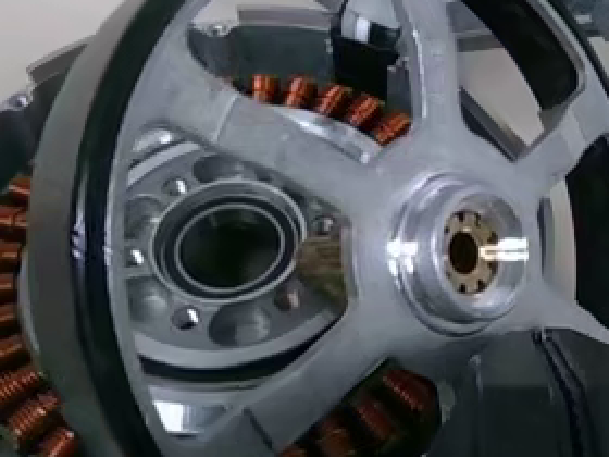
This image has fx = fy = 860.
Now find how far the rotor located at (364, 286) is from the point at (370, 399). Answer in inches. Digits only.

0.7

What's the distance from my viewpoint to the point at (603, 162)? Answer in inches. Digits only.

4.7

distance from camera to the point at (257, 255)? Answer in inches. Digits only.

4.6

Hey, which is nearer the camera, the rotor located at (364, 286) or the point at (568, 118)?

rotor located at (364, 286)

